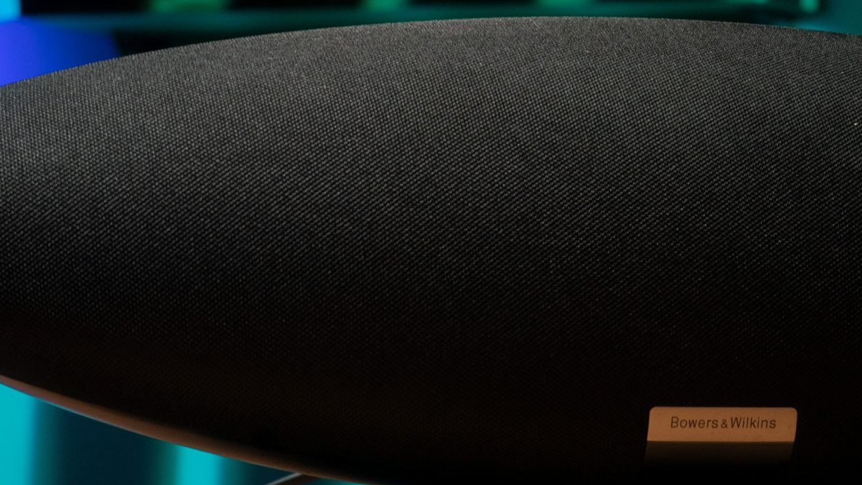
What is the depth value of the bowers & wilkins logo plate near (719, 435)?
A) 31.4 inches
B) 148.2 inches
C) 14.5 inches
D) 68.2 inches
A) 31.4 inches
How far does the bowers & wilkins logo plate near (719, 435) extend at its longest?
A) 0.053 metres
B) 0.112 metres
A) 0.053 metres
